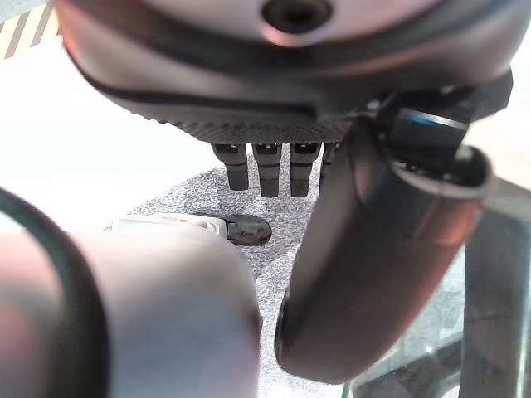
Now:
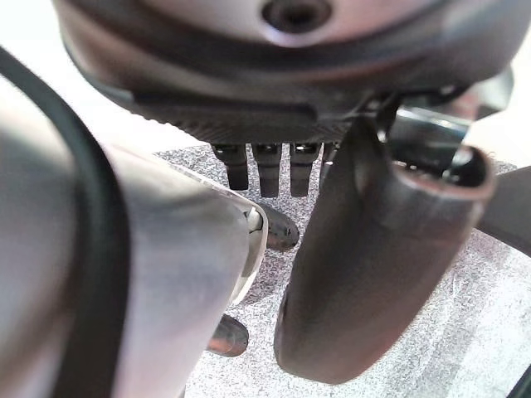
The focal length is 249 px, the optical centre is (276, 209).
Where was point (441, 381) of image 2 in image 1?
hidden
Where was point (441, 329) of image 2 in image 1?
hidden
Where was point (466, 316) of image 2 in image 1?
hidden
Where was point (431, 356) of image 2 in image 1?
hidden
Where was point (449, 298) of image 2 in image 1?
hidden
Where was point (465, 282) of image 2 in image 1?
hidden
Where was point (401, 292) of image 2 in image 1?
on the gripper
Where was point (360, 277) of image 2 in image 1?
on the gripper
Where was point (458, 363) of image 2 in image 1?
hidden
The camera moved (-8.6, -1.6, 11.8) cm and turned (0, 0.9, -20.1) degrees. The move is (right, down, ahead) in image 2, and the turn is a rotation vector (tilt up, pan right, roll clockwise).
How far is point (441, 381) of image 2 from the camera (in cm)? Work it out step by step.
Match in image 1: hidden, so can't triangulate
Estimated depth ≈ 55.7 cm
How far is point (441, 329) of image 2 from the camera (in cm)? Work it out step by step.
Match in image 1: hidden, so can't triangulate
Estimated depth ≈ 55.2 cm
